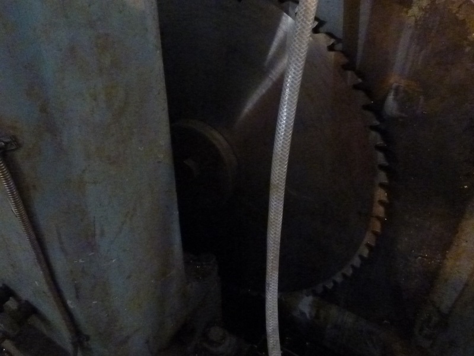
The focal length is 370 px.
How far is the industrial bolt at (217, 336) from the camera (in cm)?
69.0
